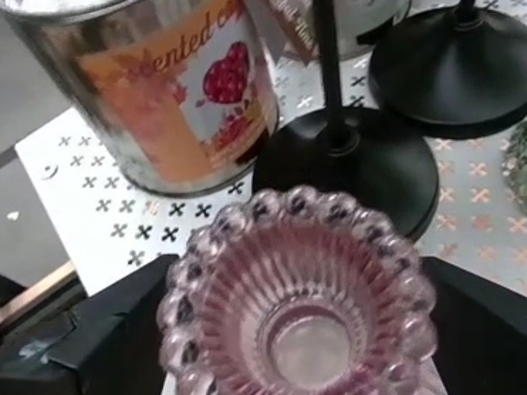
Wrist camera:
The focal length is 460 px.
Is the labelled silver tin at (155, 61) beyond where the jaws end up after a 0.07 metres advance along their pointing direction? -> No
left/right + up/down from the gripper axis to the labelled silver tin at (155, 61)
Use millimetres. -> It's 39 millimetres left and 49 millimetres up in the gripper's frame.
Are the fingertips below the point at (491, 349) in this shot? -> No.
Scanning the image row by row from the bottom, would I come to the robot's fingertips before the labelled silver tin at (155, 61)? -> Yes.
